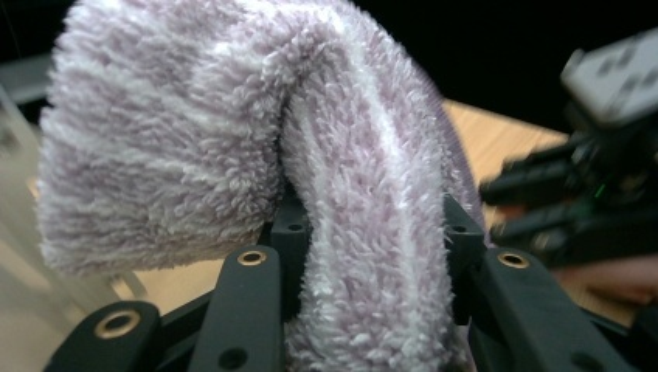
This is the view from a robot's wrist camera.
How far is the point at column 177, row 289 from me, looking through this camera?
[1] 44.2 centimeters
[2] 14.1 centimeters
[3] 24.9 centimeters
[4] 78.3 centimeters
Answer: [3]
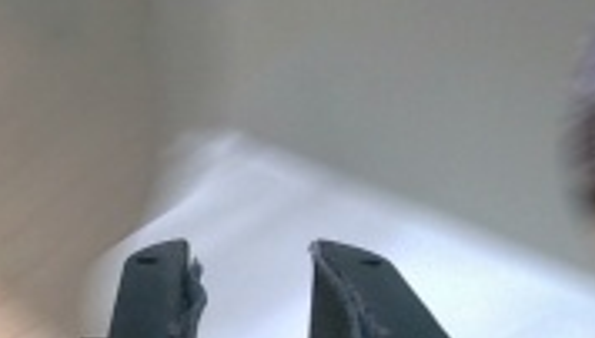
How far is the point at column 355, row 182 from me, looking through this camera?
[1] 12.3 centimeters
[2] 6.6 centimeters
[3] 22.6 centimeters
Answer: [3]
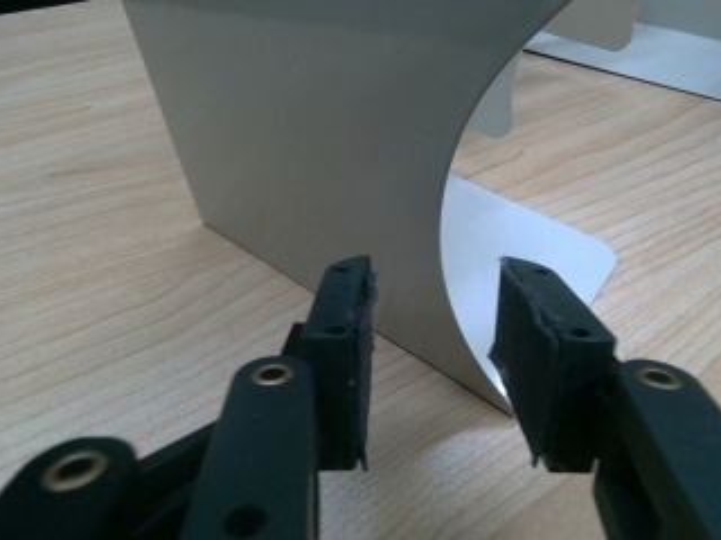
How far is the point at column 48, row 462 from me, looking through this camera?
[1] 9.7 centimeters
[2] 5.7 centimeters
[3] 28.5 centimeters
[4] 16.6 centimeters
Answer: [2]
